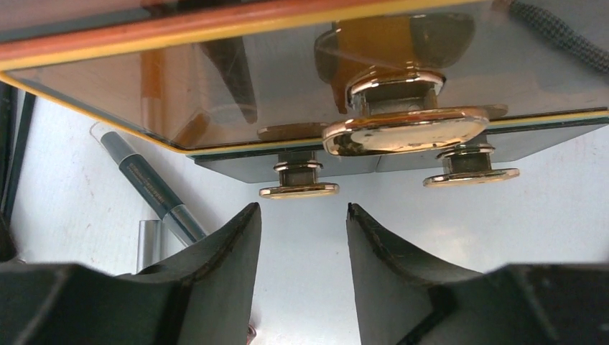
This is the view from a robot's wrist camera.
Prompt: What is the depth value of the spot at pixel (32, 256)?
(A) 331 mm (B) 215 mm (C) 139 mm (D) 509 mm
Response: (B) 215 mm

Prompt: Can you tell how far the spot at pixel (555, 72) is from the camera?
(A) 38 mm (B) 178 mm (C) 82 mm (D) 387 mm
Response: (C) 82 mm

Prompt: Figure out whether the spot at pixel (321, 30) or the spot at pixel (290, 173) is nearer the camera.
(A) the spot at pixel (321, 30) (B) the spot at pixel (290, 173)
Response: (A) the spot at pixel (321, 30)

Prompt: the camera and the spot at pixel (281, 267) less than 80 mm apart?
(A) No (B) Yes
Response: (A) No

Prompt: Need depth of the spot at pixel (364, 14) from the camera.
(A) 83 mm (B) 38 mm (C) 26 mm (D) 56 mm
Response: (D) 56 mm

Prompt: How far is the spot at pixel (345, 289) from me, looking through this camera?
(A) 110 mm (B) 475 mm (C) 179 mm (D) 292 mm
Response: (C) 179 mm

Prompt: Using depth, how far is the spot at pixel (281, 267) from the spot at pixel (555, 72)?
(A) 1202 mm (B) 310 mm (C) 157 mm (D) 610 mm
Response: (C) 157 mm

